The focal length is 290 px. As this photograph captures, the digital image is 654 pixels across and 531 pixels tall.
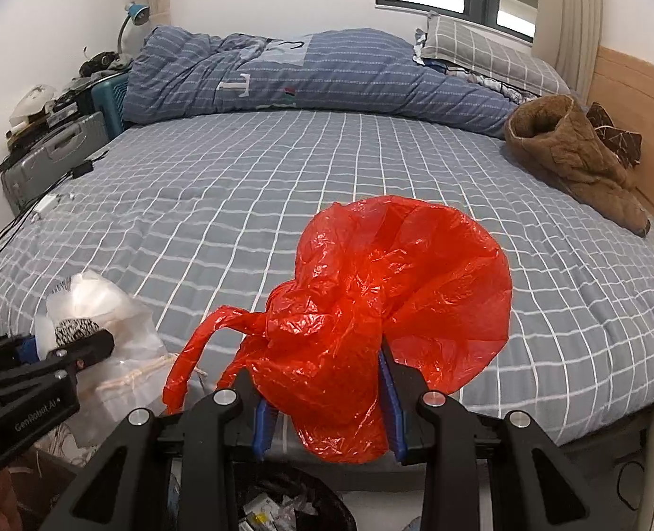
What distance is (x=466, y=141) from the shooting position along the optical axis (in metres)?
0.751

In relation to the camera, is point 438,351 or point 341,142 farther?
point 341,142

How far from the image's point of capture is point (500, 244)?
14.48 inches

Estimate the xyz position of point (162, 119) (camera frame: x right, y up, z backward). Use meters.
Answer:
(-0.628, 0.559, -0.883)

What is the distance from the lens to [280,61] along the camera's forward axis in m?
0.785

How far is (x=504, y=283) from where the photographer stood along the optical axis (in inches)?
4.02

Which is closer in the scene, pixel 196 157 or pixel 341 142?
pixel 196 157

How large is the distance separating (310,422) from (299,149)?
23.90 inches

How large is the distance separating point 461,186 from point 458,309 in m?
0.479

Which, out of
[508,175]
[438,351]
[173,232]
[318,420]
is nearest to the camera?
[318,420]

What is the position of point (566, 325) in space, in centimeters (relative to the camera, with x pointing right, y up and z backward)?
(28.9, -7.1, -25.8)

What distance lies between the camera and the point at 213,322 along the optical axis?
0.401ft

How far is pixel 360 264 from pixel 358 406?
0.052m

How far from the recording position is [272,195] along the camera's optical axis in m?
0.445

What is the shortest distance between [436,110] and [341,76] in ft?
1.062

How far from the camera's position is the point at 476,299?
0.338ft

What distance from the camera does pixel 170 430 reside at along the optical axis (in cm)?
6.3

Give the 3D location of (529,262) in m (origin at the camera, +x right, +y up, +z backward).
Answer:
(0.289, 0.006, -0.344)

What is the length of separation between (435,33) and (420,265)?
3.594 ft

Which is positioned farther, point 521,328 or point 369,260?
point 521,328

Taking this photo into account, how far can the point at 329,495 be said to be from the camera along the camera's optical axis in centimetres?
34.1

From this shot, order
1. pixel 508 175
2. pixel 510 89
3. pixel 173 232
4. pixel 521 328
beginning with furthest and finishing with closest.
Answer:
1. pixel 510 89
2. pixel 508 175
3. pixel 173 232
4. pixel 521 328

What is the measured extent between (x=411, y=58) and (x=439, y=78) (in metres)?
0.120
